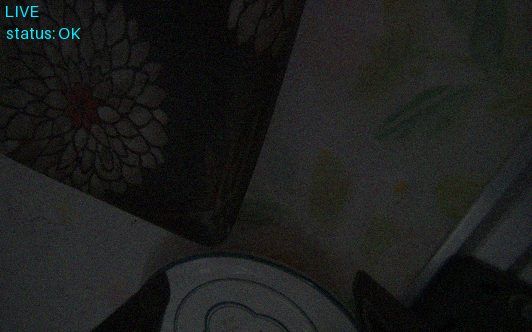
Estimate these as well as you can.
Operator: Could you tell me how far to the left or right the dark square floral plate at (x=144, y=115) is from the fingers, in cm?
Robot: 7.7 cm left, approximately.
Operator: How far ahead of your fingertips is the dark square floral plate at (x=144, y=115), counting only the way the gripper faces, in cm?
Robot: I'd say 6.8 cm.
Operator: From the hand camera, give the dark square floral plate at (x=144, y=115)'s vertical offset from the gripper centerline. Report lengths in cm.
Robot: About 6.5 cm up.
